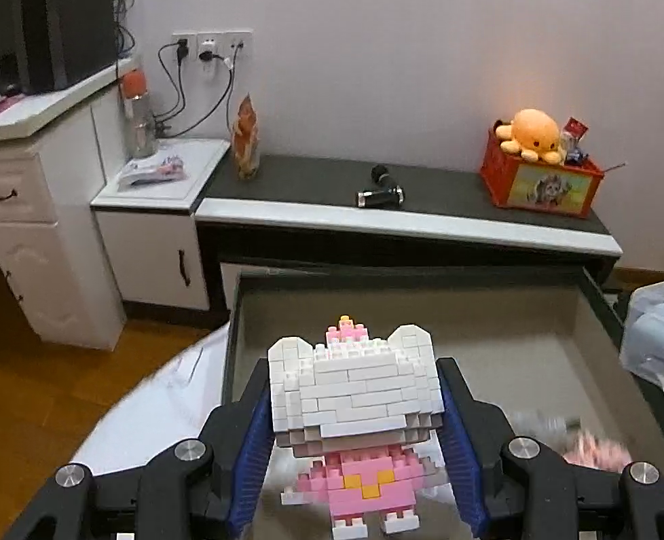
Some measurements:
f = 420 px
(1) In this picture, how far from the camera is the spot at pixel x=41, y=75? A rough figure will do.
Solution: 77 centimeters
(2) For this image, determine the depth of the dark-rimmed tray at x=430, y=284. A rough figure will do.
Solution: 30 centimeters
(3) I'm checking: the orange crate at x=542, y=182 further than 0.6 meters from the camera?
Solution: yes
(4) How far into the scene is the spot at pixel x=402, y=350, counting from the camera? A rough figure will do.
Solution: 10 centimeters
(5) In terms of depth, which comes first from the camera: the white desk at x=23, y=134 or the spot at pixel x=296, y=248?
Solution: the white desk at x=23, y=134
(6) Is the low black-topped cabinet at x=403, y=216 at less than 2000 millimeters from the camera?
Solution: yes
